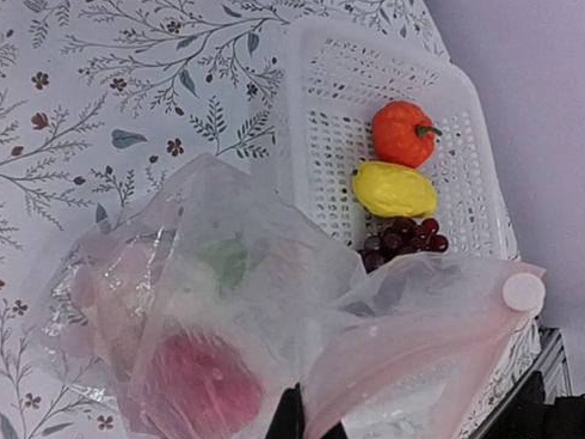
**Question:** If you measured from the camera, would the spot at pixel <268, 105> or the spot at pixel <315, 32> be closer?
**Answer:** the spot at pixel <315, 32>

**Question:** What's the distance to the spot at pixel <207, 201> from the camera position? Answer in inches.
**Answer:** approximately 13.0 inches

**Question:** Does the spot at pixel <171, 188> sit beyond the 20 inches mark from the camera? True or false?
**Answer:** false

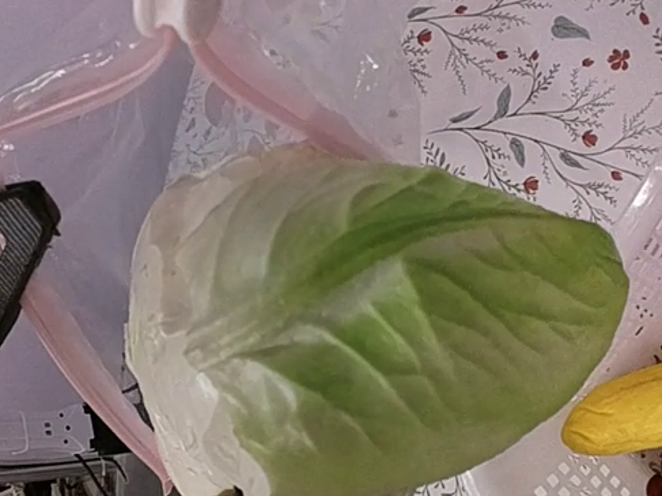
**Question:** If you measured from the camera, would the spot at pixel <356, 258> or the spot at pixel <388, 78> be closer?
**Answer:** the spot at pixel <356, 258>

**Question:** What's the distance to the spot at pixel <494, 271> from the camera position? Answer in inches.
**Answer:** approximately 2.6 inches

**Question:** Does the spot at pixel <632, 95> sit beyond the 5 inches mark from the camera? True or false?
**Answer:** true

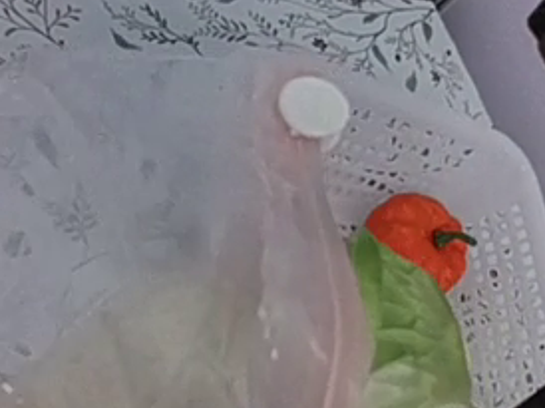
**Question:** If you measured from the camera, would the spot at pixel <357, 42> or the spot at pixel <16, 186> be closer?
**Answer:** the spot at pixel <16, 186>

**Question:** What's the distance to the spot at pixel <333, 6> from the camera position? Answer in inches.
**Answer:** approximately 24.5 inches

**Question:** Does the spot at pixel <106, 285> sit beyond the 32 inches mark from the camera? True or false?
**Answer:** false

